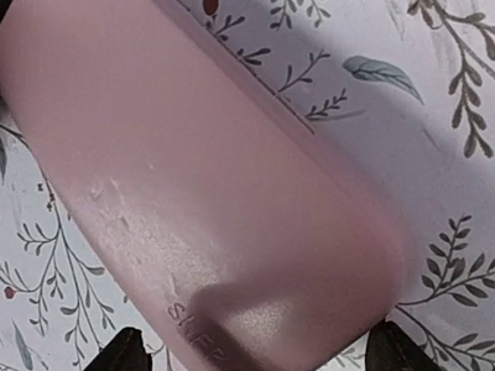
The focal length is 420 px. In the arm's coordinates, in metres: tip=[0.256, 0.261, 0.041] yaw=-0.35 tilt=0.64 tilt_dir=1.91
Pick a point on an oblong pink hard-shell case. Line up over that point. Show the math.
Oblong pink hard-shell case: at (248, 241)
Spot straight below the gripper: (257, 346)
Offset right in the picture ≈ -0.002 m
Offset up in the picture ≈ 0.027 m
Picture right, in the arm's axes = (cos(yaw), sin(yaw)) = (cos(-0.35), sin(-0.35)) = (0.939, -0.343)
Picture up, in the arm's axes = (-sin(yaw), cos(yaw)) = (0.343, 0.939)
Move = offset right × picture right + offset up × picture up = -0.002 × (0.939, -0.343) + 0.027 × (0.343, 0.939) = (0.007, 0.026) m
New position = tip + move = (0.256, 0.261) + (0.007, 0.026) = (0.263, 0.287) m
Distance to move = √(0.007² + 0.026²) = 0.027 m
Lined up to begin with (within 0.02 m)? 0.027 ≥ 0.02, so no
